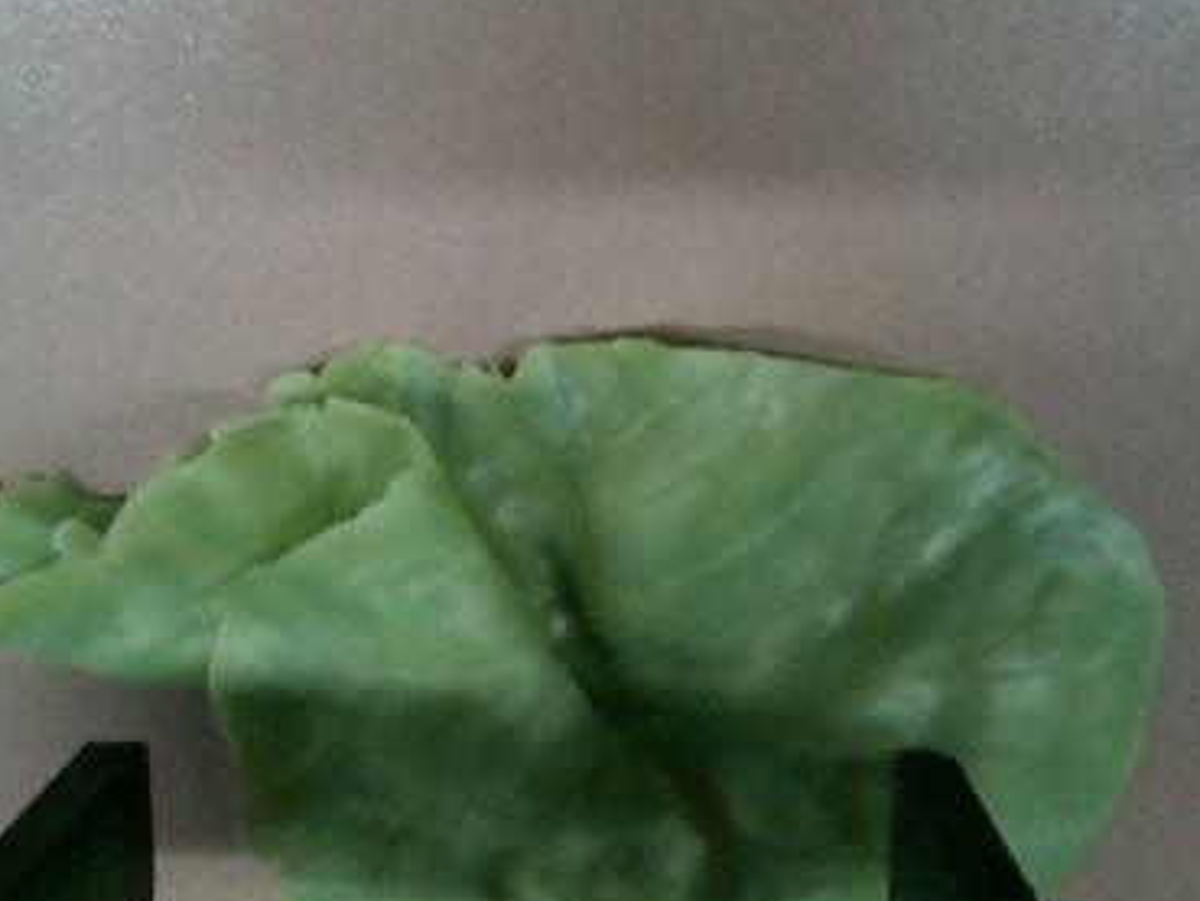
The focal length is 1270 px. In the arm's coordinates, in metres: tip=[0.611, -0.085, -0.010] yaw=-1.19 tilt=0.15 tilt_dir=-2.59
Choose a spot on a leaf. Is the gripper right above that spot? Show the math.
Leaf: pixel (626, 684)
Going straight down, the gripper lands at: (523, 815)
Gap right in the image ≈ 0.013 m
Gap up in the image ≈ 0.025 m
Image right, in the arm's axes = (cos(yaw), sin(yaw)) = (cos(-1.19), sin(-1.19)) = (0.372, -0.928)
Image up, in the arm's axes = (-sin(yaw), cos(yaw)) = (0.928, 0.372)
Move = gap right * image right + gap up * image up = 0.013 * (0.372, -0.928) + 0.025 * (0.928, 0.372) = (0.028, -0.003) m
New position = tip + move = (0.611, -0.085) + (0.028, -0.003) = (0.639, -0.088) m
Length of the move = sqrt(0.028^2 + (-0.003)^2) = 0.028 m
Lined up (within 0.02 m)? 0.028 >= 0.02, so no
